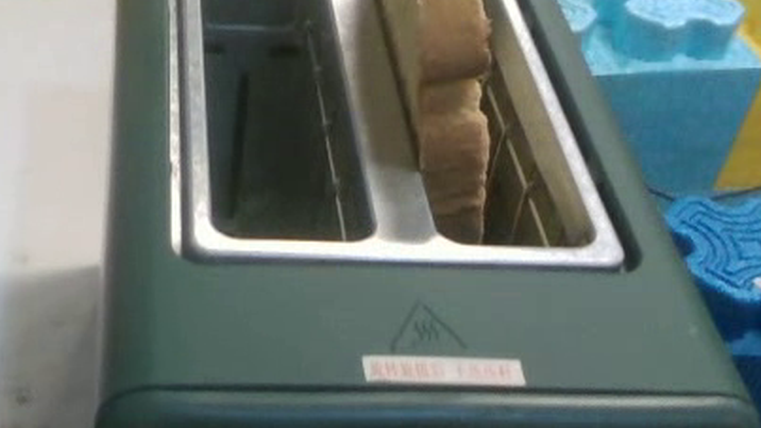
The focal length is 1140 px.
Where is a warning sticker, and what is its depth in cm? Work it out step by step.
Pixel: (405, 370)
Edge pixels: (363, 368), (523, 373)
Apparent size = √((523 − 363)² + (373 − 368)²) = 160 px
Real size ≈ 3.0 cm
Distance = focal length × real size ÷ apparent size = 1140 × 3.0 ÷ 160 = 21.4 cm
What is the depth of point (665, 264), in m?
0.237
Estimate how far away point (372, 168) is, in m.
0.252
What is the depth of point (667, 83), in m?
1.073
